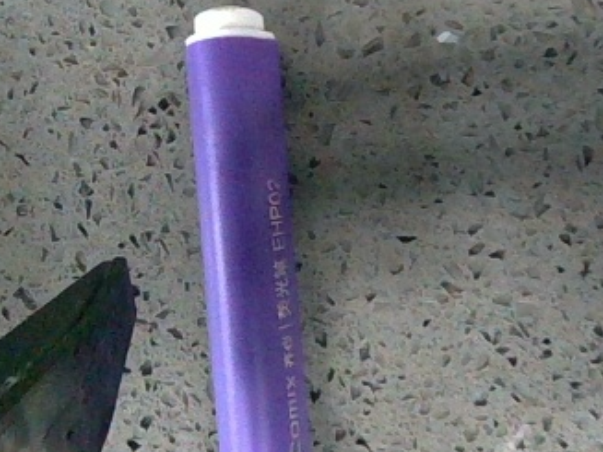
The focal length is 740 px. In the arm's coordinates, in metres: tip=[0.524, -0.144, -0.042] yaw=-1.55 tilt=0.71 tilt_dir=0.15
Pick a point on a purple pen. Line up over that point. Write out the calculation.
Purple pen: pixel (235, 78)
Going straight down, the gripper lands at: (418, 287)
Gap right in the picture ≈ -0.028 m
Gap up in the picture ≈ 0.033 m
Picture right, in the arm's axes = (cos(yaw), sin(yaw)) = (cos(-1.55), sin(-1.55)) = (0.021, -1.000)
Picture up, in the arm's axes = (-sin(yaw), cos(yaw)) = (1.000, 0.021)
Move = gap right × picture right + gap up × picture up = -0.028 × (0.021, -1.000) + 0.033 × (1.000, 0.021) = (0.032, 0.029) m
Target = tip + move = (0.524, -0.144) + (0.032, 0.029) = (0.556, -0.115) m
Distance to move = √(0.032² + 0.029²) = 0.043 m
Lined up before moving (within 0.02 m)? 0.043 ≥ 0.02, so no
